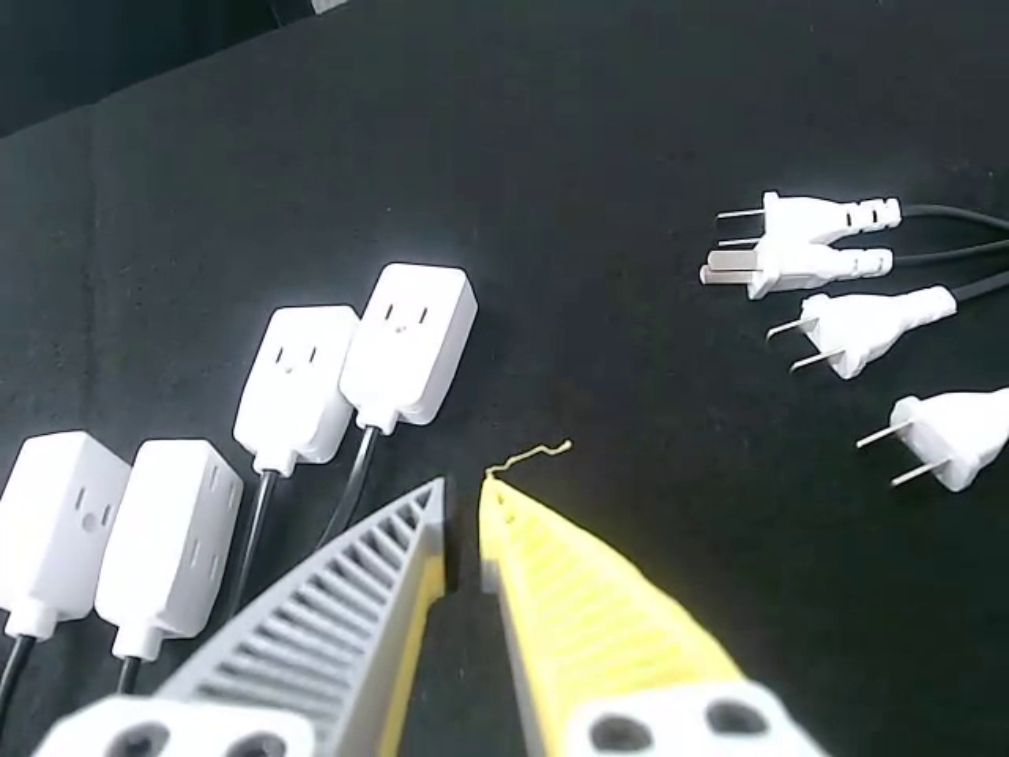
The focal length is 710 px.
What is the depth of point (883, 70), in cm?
29.3
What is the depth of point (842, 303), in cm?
22.3
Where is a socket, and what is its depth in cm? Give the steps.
Position in the image: (412, 338)
Edges: (378, 426), (435, 267)
Size in the image = sqrt((435 - 378)^2 + (426 - 267)^2) = 169 px
Real size: about 6.0 cm
Depth = focal length * real size / size in the image = 710 * 6.0 / 169 = 25.2 cm
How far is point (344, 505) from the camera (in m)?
0.214
